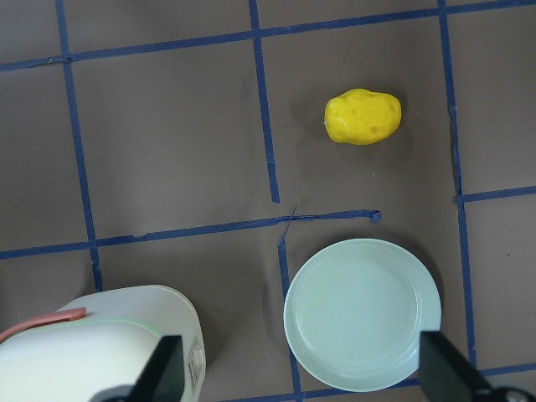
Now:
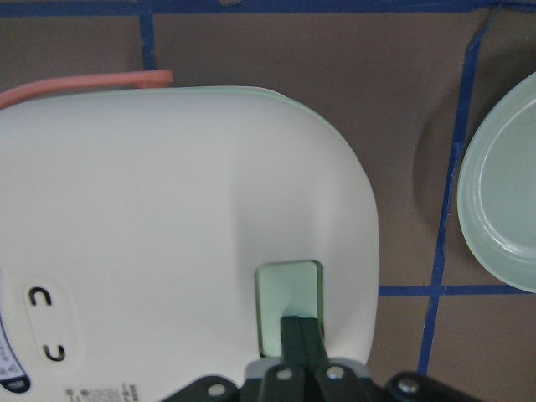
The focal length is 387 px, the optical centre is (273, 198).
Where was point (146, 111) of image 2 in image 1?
[68, 338]
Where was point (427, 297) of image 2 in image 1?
[294, 401]
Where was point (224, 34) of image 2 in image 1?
[138, 253]
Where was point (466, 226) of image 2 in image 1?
[297, 351]
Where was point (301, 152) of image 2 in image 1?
[130, 349]
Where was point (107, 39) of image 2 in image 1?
[72, 263]
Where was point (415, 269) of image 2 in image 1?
[281, 381]
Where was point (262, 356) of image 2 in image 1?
out of view
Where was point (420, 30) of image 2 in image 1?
[249, 237]
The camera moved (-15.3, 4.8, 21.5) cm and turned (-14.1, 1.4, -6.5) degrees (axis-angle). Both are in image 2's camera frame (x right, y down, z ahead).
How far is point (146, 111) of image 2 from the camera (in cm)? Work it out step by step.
Match in image 1: (68, 338)
Lens distortion: small
Corrected for the turn = (68, 338) rotated by (14.1, -1.4, 6.5) degrees = (57, 215)
Parallax in y = 215 - 111 = 104 px
Pixels from centre = 215 - 198 = 17 px
Depth = (focal length × move down - pixels from centre × move ahead) / parallax = (387 × 4.8 - 17 × 21.5) / 104 = (1857.6 - 365.5) / 104 = 1492.1 / 104 = 14.3 cm
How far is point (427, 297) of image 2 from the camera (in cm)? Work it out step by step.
Match in image 1: (294, 401)
Lens distortion: small
Corrected for the turn = (294, 401) rotated by (14.1, -1.4, 6.5) degrees = (267, 292)
Parallax in x = 267 - 427 = -160 px
Pixels from centre = 267 - 273 = -6 px
Depth = (focal length × move right - pixels from centre × move ahead) / parallax = (387 × (-15.3) - (-6) × 21.5) / (-160) = (-5921.1 - (-129)) / (-160) = -5792.1 / (-160) = 36.2 cm
